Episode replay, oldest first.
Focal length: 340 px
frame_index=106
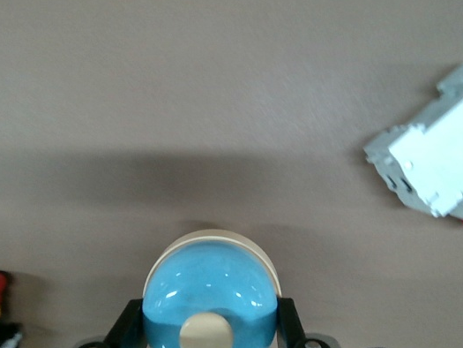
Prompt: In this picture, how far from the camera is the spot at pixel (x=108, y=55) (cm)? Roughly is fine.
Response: 19

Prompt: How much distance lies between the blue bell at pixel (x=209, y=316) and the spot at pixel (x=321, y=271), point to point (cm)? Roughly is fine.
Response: 10

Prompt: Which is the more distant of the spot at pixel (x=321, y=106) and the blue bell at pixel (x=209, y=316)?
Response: spot at pixel (x=321, y=106)

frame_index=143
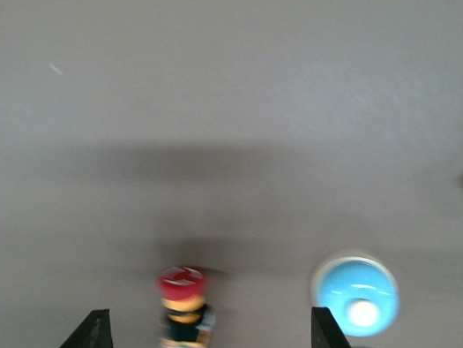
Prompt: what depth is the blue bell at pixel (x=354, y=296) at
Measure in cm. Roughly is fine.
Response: 24

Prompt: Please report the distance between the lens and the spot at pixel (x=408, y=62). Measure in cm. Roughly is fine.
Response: 25

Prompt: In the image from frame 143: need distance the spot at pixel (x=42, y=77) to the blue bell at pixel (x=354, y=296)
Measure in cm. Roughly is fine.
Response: 31

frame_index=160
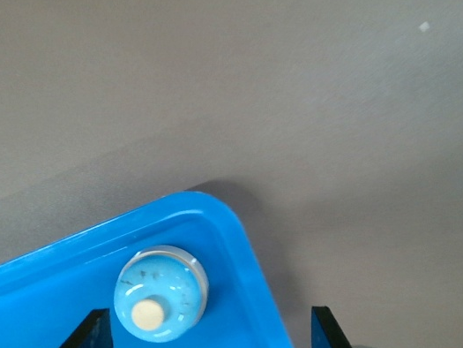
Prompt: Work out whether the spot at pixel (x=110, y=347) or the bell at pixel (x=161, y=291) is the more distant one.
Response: bell at pixel (x=161, y=291)

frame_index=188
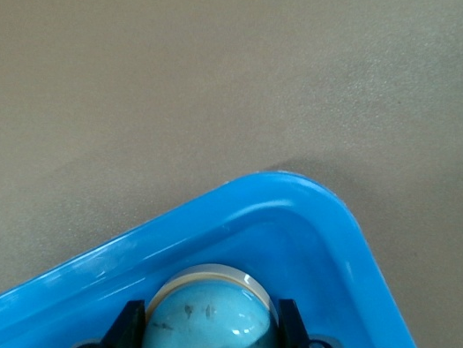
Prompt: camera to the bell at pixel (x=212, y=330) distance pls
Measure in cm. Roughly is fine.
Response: 12

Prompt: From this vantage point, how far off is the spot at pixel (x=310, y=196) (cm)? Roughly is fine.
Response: 13

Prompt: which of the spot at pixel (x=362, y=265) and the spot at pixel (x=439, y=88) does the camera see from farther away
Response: spot at pixel (x=439, y=88)

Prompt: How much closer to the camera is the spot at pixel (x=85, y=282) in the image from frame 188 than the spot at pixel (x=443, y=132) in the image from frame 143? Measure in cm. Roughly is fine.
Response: 12

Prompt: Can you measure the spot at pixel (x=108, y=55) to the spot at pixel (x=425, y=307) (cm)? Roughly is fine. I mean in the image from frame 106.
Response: 24

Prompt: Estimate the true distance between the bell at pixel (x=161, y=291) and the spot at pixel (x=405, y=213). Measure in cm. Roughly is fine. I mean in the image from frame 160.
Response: 17

